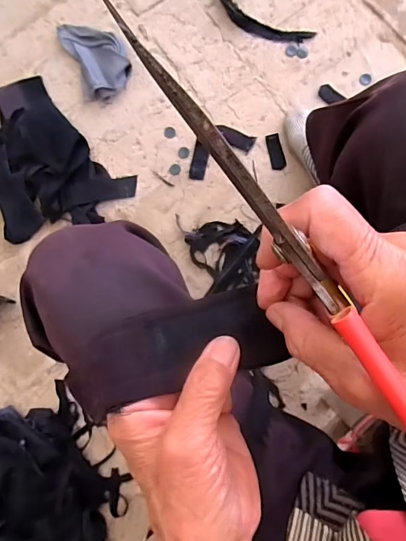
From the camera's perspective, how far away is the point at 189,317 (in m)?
0.222

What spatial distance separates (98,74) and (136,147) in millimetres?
158

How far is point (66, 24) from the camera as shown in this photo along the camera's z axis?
0.834 m

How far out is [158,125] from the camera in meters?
0.793

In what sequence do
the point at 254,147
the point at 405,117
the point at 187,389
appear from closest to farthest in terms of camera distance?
the point at 187,389, the point at 405,117, the point at 254,147

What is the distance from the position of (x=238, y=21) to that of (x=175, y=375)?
0.789 m

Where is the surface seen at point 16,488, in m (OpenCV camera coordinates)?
(-0.321, 0.376, 0.705)

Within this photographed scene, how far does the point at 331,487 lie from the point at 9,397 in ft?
2.101

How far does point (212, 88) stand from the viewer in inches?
30.66

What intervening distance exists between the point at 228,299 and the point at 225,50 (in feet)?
2.342

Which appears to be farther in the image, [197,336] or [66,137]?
[66,137]

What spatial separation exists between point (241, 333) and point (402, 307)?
0.089m

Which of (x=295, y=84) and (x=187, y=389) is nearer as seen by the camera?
(x=187, y=389)

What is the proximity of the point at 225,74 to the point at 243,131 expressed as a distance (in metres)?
0.115

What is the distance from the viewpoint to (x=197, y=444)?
192 mm

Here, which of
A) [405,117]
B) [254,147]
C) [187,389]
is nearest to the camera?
[187,389]

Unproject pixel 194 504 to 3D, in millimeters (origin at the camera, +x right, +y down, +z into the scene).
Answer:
(-4, 109, 191)

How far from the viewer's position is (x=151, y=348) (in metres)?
0.222

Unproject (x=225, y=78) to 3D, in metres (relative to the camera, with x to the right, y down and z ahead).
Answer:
(0.042, -0.363, 0.778)

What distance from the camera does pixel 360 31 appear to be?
2.533 feet

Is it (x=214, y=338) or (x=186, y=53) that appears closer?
(x=214, y=338)

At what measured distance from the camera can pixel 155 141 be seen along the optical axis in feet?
2.593

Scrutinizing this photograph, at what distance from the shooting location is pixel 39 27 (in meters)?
0.839
